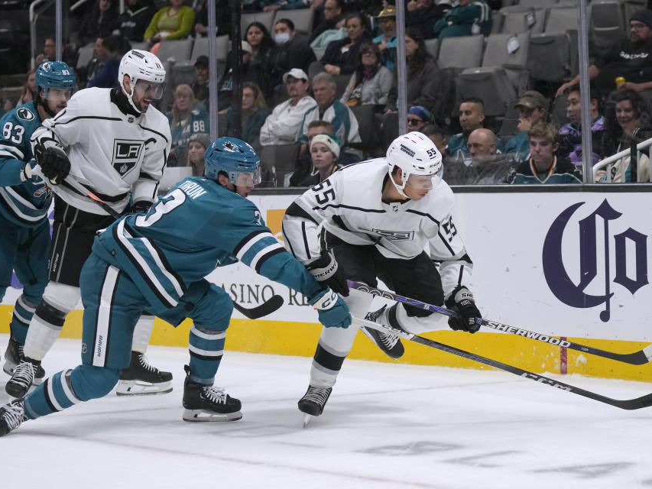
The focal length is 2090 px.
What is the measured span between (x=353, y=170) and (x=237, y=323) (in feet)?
13.6

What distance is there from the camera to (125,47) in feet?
43.5

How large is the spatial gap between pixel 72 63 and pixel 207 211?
691cm

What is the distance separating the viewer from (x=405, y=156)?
7030mm

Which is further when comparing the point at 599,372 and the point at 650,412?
the point at 599,372

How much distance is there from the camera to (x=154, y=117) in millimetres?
8637

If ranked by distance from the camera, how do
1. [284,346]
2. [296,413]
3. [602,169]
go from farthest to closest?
[284,346], [602,169], [296,413]

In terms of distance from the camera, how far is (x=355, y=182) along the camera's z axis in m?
7.54

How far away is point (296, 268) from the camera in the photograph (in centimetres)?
653

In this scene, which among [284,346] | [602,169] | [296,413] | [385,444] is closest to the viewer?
[385,444]

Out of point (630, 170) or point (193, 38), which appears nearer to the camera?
point (630, 170)

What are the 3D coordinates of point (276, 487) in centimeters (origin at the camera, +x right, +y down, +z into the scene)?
(-13, 64, 551)

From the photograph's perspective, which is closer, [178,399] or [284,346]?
[178,399]

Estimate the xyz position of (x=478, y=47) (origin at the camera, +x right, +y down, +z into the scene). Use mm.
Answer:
(764, -983, 10449)

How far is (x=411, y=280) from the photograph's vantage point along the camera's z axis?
8147mm

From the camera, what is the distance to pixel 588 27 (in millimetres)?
9454

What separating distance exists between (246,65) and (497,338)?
2.92 meters

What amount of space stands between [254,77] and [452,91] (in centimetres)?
188

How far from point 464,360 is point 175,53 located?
11.1 feet

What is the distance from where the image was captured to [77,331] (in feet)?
42.9

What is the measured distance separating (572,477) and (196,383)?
212 cm

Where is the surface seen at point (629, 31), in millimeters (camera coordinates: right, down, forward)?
(1347, -945, 9282)

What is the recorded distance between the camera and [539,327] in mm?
9534
